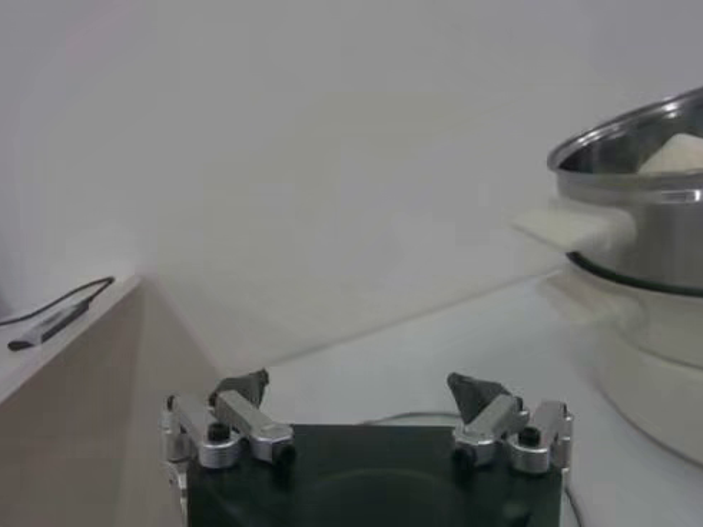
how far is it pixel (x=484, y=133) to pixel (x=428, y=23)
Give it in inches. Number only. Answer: 6.2
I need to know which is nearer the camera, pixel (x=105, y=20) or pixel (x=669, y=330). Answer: pixel (x=669, y=330)
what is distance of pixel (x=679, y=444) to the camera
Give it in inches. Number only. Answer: 13.3
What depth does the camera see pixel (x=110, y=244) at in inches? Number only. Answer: 25.7
